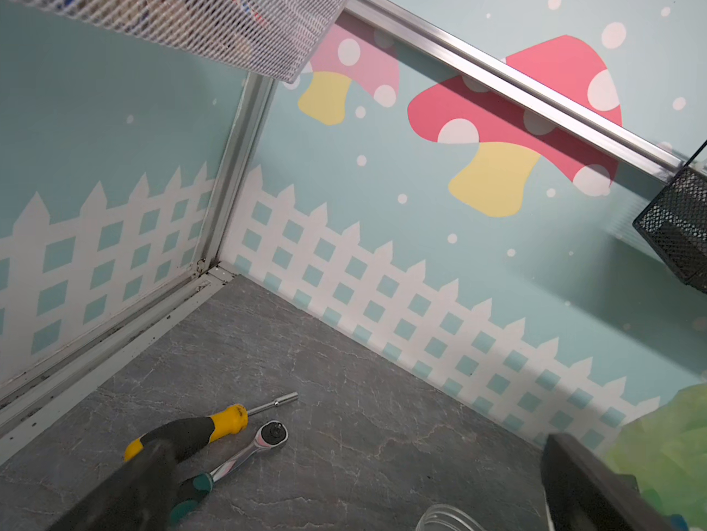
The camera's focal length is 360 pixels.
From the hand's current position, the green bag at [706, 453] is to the right.
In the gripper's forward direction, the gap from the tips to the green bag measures 11 cm.
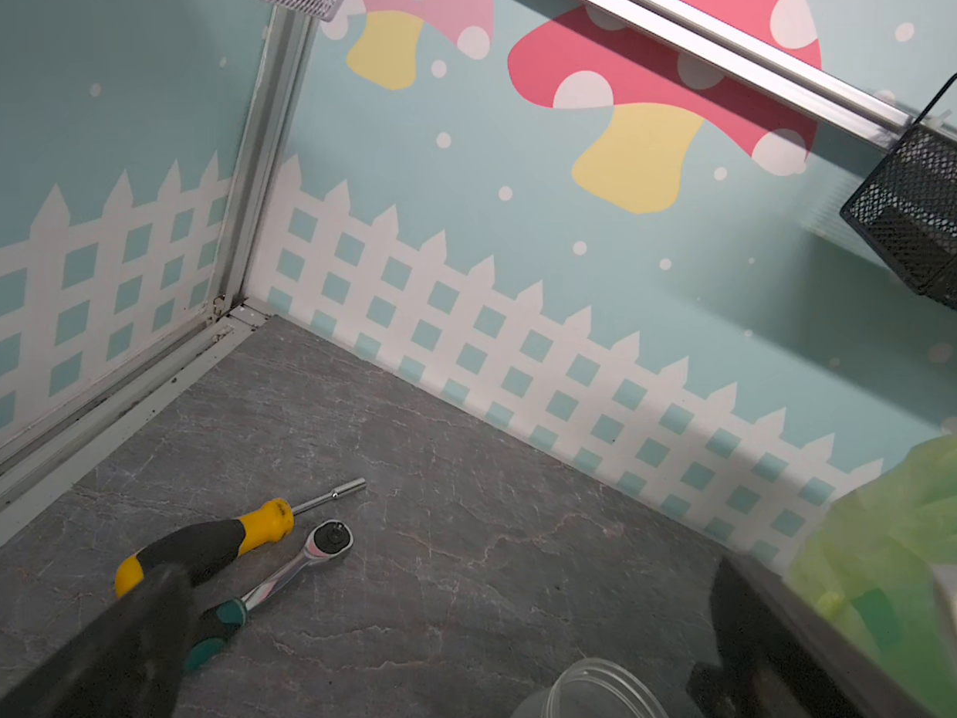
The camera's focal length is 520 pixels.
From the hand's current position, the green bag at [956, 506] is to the right.
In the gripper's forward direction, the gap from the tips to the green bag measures 13 cm.
